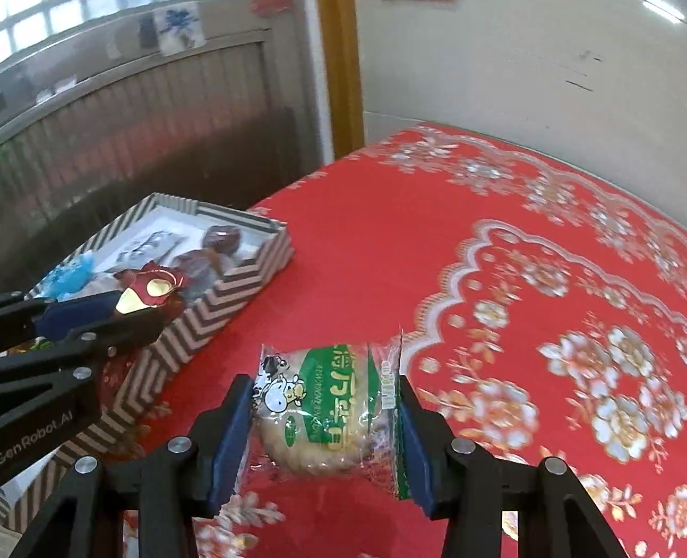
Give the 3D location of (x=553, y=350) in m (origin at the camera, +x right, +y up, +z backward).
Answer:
(0.158, -0.049, -0.203)

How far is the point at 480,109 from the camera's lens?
54.4cm

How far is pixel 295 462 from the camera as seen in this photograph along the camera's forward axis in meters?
0.09

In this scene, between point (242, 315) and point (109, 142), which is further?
point (109, 142)

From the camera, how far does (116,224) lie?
0.32 meters

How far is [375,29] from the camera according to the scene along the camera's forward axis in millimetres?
553

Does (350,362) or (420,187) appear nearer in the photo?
(350,362)

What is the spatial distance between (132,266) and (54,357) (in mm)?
223

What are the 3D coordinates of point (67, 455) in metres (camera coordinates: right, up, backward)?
(-0.165, -0.103, -0.121)

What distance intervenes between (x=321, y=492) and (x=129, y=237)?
357 millimetres

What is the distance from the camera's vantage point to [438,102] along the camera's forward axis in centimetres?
58.9

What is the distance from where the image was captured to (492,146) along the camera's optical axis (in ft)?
1.65

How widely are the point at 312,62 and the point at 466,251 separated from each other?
0.54m

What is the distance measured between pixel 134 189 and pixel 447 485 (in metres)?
0.51

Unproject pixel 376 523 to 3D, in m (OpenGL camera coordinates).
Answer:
(0.020, -0.124, -0.132)

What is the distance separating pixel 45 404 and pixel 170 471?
0.149 feet

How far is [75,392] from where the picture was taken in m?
0.07

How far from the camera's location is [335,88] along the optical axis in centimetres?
61.8

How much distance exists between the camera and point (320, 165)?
73.9 cm

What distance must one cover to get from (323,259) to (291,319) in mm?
70

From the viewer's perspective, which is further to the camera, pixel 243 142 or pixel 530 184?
pixel 243 142

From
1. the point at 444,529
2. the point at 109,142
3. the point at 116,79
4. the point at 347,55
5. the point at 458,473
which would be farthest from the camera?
the point at 347,55

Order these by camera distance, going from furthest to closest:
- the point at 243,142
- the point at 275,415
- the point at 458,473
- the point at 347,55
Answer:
the point at 347,55, the point at 243,142, the point at 275,415, the point at 458,473
